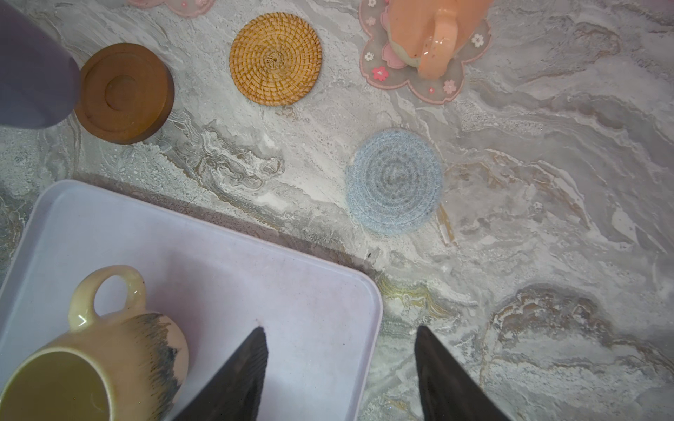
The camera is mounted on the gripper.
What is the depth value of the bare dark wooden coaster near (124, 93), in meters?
About 0.272 m

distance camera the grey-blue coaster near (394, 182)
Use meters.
About 0.256 m

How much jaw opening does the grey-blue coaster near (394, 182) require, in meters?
About 0.104 m

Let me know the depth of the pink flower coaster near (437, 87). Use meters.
About 0.270 m

